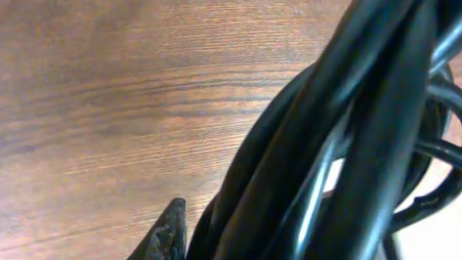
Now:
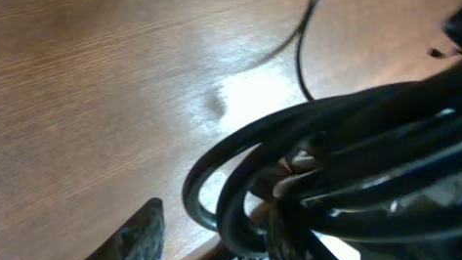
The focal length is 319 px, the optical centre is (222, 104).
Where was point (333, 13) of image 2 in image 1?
out of view
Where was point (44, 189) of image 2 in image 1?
out of view
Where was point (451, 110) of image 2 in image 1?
moved
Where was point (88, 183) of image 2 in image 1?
out of view
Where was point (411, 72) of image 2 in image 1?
out of view
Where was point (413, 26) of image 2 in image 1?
out of view
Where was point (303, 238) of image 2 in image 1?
on the gripper
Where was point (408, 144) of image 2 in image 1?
on the gripper
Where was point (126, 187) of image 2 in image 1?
out of view
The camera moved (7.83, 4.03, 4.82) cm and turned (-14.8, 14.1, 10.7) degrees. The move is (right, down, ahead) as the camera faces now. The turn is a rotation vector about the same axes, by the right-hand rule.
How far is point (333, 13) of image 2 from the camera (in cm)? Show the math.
In image 1: out of view, so can't triangulate
Depth: about 36.8 cm
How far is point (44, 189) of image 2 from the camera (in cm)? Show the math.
In image 1: out of view, so can't triangulate
Depth: about 23.4 cm
